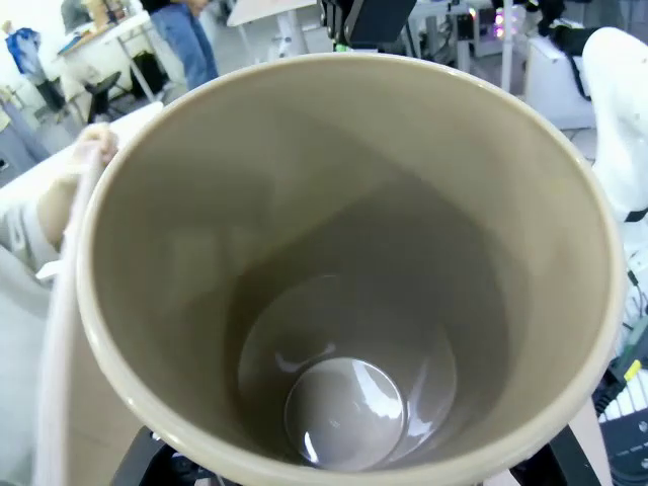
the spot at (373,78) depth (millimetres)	85
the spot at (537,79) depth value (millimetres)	1488
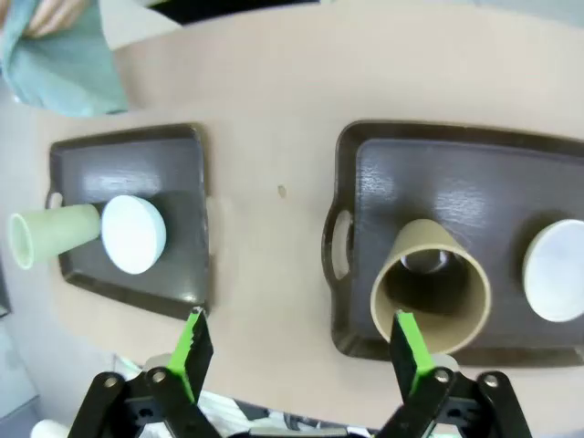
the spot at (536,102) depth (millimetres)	290
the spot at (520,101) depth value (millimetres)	297
